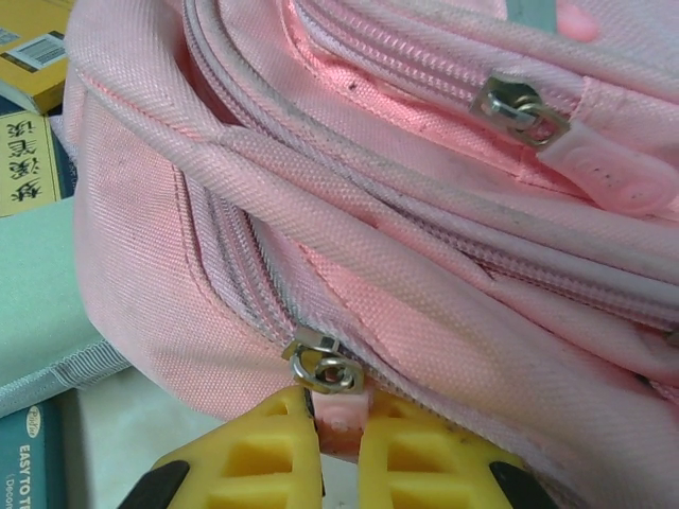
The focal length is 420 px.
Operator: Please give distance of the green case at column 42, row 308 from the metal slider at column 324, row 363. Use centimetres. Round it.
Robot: 12 centimetres
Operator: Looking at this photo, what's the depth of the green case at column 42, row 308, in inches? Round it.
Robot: 6 inches
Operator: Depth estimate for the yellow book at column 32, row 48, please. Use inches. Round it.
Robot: 10 inches
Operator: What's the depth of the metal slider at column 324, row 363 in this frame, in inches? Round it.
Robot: 3 inches
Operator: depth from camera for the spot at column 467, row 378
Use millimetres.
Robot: 70 millimetres
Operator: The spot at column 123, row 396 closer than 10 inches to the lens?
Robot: Yes
